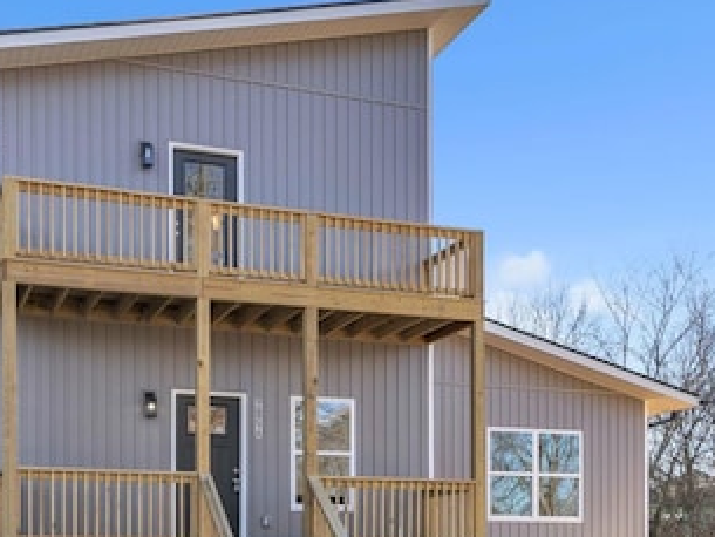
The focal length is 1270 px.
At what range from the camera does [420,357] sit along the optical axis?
54.1 ft

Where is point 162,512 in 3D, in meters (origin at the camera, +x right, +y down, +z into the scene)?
(-2.16, 2.71, 13.99)

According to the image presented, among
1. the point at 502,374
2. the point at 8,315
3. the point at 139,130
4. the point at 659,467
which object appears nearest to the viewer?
the point at 8,315

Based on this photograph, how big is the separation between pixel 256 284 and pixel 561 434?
6.79m

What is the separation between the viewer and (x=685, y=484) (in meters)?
35.0

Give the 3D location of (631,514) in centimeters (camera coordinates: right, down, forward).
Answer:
(406, 365, 1905)

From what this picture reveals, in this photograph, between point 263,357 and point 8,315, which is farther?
point 263,357

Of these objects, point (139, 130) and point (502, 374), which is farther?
point (502, 374)

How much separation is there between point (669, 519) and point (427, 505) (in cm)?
2158

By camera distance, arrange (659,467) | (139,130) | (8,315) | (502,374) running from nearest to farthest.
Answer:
(8,315) → (139,130) → (502,374) → (659,467)

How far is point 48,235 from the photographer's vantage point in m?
13.8

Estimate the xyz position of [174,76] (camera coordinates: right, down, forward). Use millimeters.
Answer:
(-2185, -2295, 15171)

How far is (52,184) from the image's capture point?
12938 millimetres

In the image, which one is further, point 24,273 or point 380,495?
point 380,495

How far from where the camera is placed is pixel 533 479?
18.6m

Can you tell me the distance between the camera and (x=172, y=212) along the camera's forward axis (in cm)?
1417

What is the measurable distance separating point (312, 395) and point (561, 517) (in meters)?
6.19

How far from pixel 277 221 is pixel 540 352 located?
219 inches

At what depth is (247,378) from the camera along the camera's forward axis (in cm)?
1532

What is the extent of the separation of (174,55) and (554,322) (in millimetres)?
25843

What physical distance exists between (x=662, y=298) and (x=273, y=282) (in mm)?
26405

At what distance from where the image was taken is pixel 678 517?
34.6 meters

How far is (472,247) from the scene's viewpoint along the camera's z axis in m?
15.1
